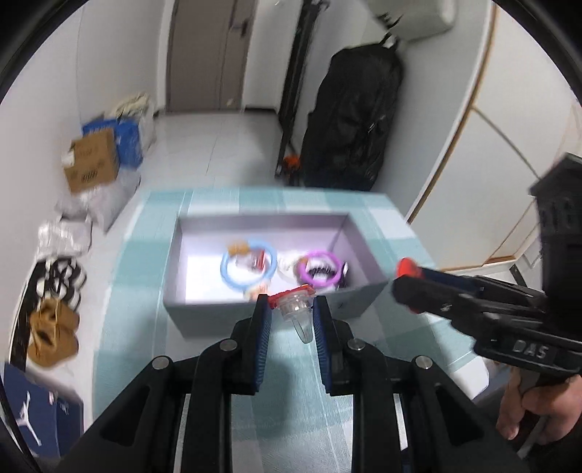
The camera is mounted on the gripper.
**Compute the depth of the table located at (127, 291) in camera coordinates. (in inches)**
7.4 in from the camera.

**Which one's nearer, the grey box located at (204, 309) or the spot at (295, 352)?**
The grey box located at (204, 309) is closer to the camera.

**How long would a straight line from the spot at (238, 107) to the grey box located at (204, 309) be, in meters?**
About 2.482 m, straight-line.

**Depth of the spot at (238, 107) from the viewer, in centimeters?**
201.5 cm or so.

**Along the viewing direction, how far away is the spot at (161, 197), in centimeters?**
It's 29.8 cm away.

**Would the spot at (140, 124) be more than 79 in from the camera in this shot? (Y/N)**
N

